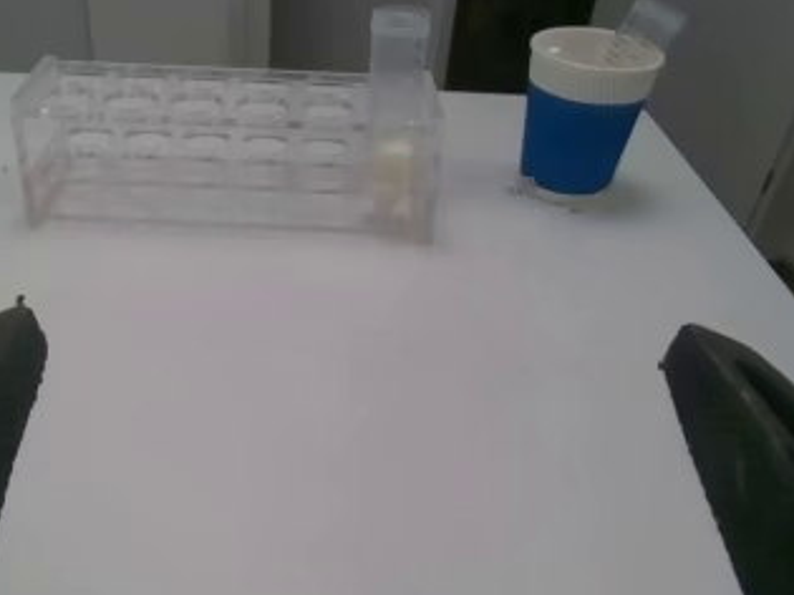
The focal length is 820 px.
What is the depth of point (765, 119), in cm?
148.8
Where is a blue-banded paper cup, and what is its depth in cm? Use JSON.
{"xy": [586, 84], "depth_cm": 46.8}
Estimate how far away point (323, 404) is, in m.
0.37
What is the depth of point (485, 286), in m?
0.45
